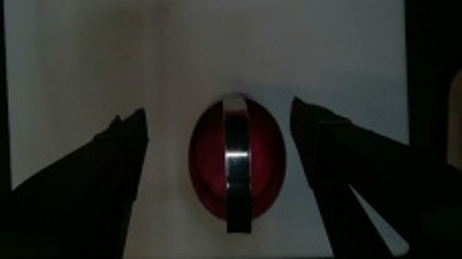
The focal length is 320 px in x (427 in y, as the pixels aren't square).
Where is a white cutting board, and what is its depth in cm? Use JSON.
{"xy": [309, 3], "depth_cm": 19.0}
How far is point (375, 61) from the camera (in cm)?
18.8
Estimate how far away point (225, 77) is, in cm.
19.5
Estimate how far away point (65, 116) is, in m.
0.20
